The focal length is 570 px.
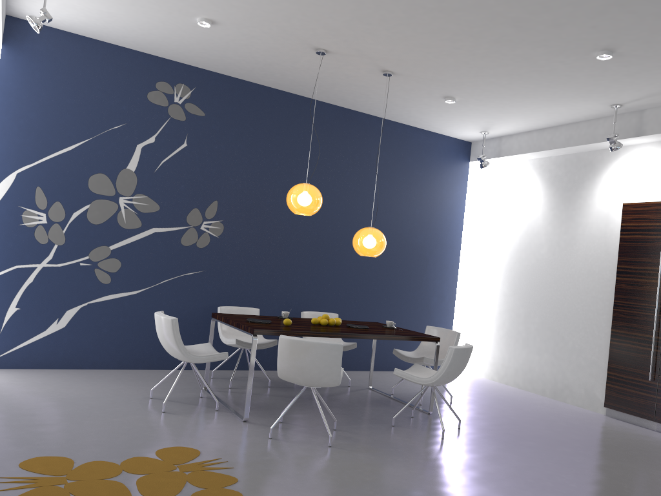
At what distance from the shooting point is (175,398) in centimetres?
534

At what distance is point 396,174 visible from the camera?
8.06 meters

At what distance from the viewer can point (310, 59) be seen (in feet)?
19.6

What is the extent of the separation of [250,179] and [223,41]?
68.9 inches

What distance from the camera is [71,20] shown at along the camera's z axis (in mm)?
5640

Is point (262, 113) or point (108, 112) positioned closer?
point (108, 112)

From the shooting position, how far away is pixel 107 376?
591cm

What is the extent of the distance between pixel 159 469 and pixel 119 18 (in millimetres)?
4129

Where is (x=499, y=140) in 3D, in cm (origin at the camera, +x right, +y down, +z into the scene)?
(244, -155, 826)

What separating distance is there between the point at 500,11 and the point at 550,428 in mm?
3987

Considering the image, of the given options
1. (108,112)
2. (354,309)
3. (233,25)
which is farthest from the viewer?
(354,309)

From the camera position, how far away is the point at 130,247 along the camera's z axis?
6305 mm

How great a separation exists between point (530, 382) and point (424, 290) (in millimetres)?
1890

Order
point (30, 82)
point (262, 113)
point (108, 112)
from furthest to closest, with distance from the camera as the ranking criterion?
point (262, 113), point (108, 112), point (30, 82)

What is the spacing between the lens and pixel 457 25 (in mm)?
4799

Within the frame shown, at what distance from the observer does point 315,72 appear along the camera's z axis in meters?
6.35

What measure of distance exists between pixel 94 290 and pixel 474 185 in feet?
19.0

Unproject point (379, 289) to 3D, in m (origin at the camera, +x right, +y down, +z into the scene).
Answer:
(0.68, 0.58, 7.97)

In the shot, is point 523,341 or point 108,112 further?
point 523,341

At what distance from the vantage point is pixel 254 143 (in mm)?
6995

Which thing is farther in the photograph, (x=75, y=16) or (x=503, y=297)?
(x=503, y=297)

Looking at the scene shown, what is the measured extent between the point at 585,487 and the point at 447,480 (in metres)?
1.05

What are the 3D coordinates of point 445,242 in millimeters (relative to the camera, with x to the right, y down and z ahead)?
(1720, -82, 8547)
